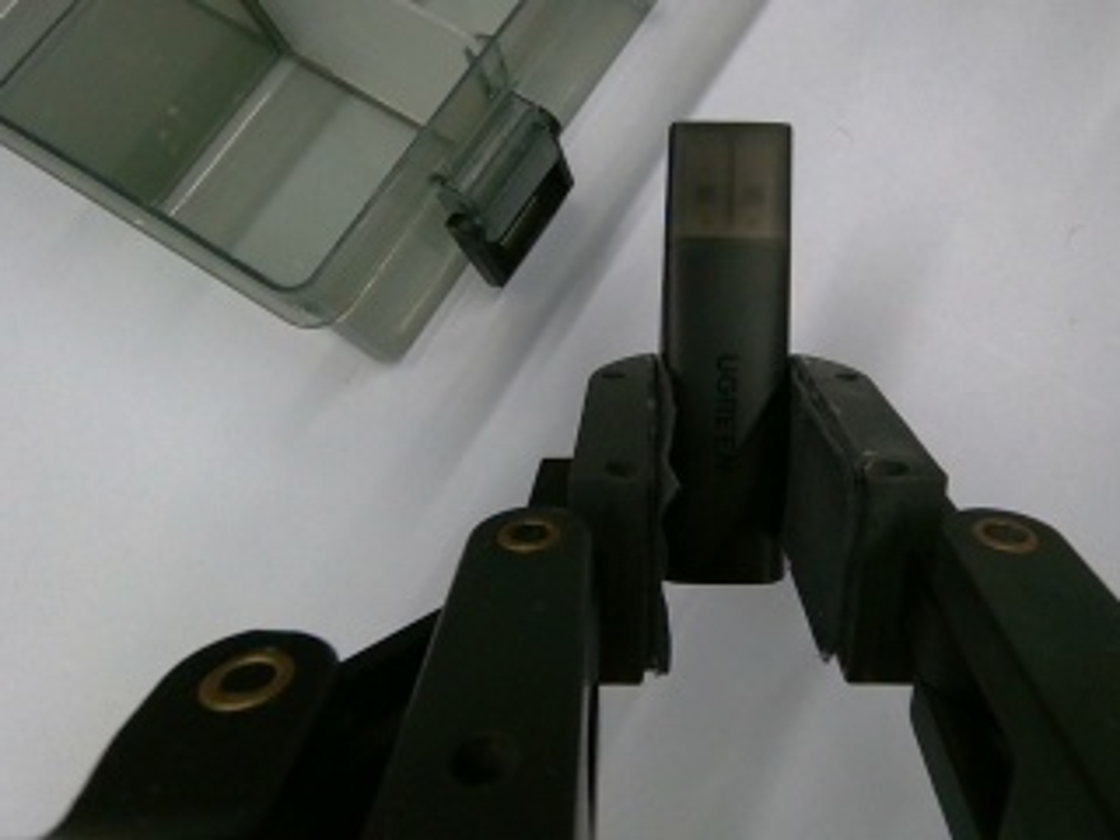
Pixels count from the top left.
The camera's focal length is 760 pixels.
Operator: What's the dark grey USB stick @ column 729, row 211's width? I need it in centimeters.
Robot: Around 1.5 centimeters
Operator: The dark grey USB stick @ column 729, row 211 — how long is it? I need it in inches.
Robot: Around 2.2 inches
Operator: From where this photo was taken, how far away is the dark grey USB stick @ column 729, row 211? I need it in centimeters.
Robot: Around 8.9 centimeters
